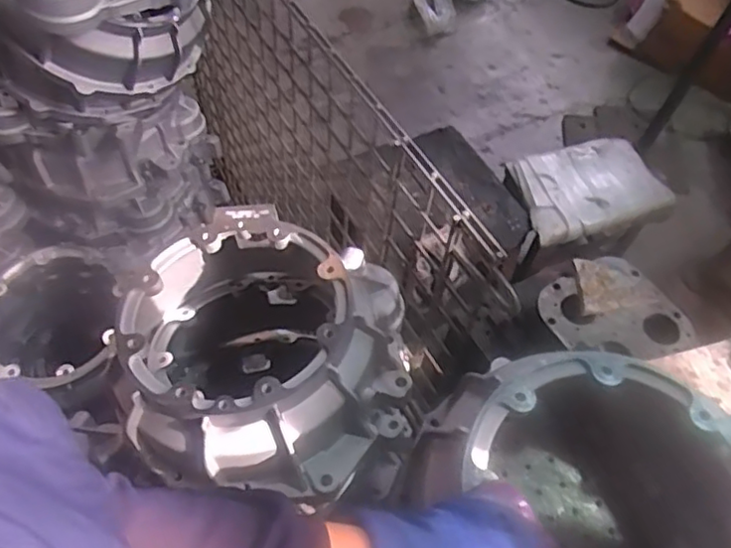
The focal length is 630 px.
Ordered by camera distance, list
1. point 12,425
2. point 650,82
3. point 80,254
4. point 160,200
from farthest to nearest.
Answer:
point 650,82
point 160,200
point 80,254
point 12,425

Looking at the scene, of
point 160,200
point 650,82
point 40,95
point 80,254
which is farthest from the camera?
point 650,82

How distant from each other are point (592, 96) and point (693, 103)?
0.317m

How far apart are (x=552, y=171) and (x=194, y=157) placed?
31.49 inches

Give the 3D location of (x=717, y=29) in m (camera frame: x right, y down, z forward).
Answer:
(0.901, -0.628, 1.640)

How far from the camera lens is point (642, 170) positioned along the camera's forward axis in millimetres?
1502

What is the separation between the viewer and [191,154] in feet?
4.000

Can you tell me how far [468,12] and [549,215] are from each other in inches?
46.20

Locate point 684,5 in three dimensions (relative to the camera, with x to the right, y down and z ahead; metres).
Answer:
(1.031, -0.869, 2.065)

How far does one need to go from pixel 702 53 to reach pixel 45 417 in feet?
6.112

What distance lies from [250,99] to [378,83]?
38.38 inches

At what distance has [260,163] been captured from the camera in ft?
3.938

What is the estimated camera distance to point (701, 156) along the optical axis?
1.998m

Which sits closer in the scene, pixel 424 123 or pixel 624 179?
pixel 624 179

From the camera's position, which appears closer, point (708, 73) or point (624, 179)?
point (624, 179)

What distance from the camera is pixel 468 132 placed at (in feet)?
6.376

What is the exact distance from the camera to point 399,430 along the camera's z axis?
0.756 m

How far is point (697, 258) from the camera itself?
1736 mm

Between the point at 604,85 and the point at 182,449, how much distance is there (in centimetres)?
198.8

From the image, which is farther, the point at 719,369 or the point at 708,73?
the point at 708,73

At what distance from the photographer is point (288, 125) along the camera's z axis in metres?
0.931

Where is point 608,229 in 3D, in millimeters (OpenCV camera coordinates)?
(565, -103, 1481)

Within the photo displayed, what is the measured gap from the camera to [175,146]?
1.164 m
